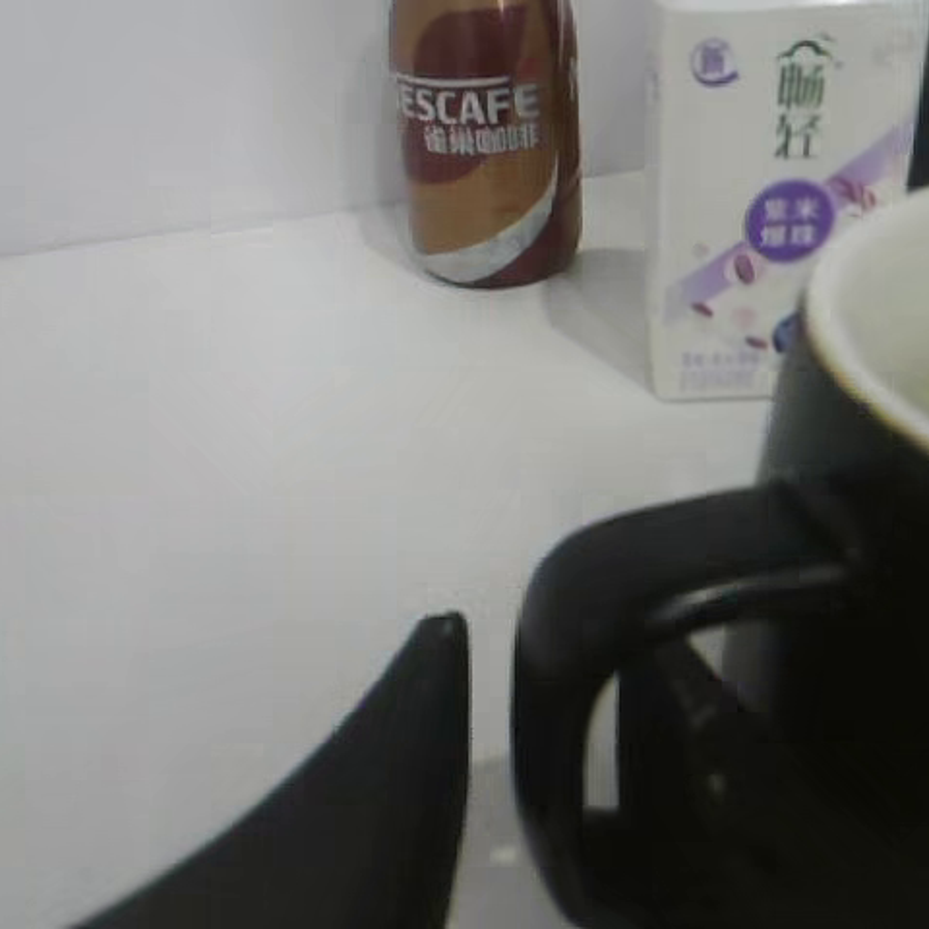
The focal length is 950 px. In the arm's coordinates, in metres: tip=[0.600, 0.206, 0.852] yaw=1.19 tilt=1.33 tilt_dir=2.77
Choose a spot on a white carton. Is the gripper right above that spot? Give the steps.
White carton: at (784, 101)
Where the gripper would land: (546, 867)
Gap right in the image ≈ 0.052 m
Gap up in the image ≈ 0.124 m
Image right, in the arm's axes = (cos(yaw), sin(yaw)) = (cos(1.19), sin(1.19)) = (0.372, 0.928)
Image up, in the arm's axes = (-sin(yaw), cos(yaw)) = (-0.928, 0.372)
Move = gap right × image right + gap up × image up = 0.052 × (0.372, 0.928) + 0.124 × (-0.928, 0.372) = (-0.096, 0.094) m
New position = tip + move = (0.600, 0.206) + (-0.096, 0.094) = (0.504, 0.300) m
Length of the move = √((-0.096)² + 0.094²) = 0.134 m
Lined up (within 0.02 m)? 0.134 ≥ 0.02, so no
